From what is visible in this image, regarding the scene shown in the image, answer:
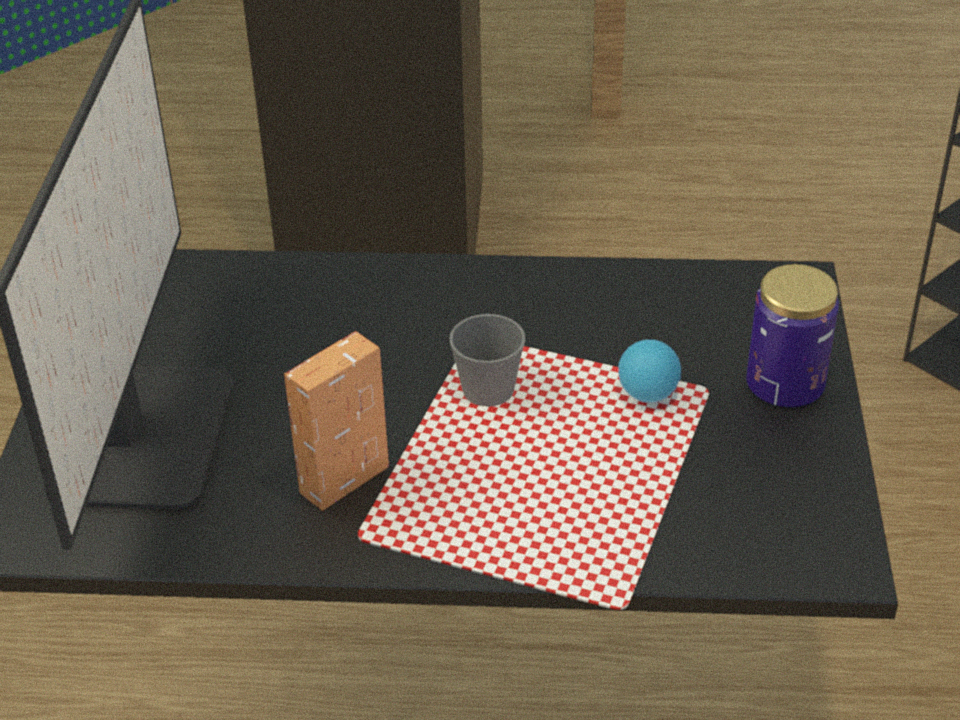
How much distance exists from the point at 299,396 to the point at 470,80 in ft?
5.327

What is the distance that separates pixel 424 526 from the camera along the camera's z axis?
5.371 feet

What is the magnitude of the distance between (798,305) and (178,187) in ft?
7.239

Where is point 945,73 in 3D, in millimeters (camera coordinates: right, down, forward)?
(1154, -710, 3925)

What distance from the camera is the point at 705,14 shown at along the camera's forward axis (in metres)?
4.171

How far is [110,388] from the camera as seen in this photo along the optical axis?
5.283ft

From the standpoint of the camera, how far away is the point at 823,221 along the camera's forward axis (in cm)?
346.4

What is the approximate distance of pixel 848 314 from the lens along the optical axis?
3221mm

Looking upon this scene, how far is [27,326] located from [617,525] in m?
0.629

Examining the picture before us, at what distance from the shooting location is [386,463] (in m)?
1.702

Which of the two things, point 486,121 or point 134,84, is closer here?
point 134,84

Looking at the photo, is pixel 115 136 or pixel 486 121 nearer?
pixel 115 136

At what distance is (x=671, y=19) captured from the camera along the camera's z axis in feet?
13.628

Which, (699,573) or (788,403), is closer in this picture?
(699,573)

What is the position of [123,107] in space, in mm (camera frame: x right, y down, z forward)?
(-366, -259, 1626)

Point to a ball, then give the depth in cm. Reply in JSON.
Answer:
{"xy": [649, 371], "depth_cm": 172.8}

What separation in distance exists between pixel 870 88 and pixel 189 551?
8.930 ft

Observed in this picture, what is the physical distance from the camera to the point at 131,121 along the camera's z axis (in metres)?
1.657

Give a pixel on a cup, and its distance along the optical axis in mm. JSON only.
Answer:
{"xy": [487, 347], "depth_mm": 1796}
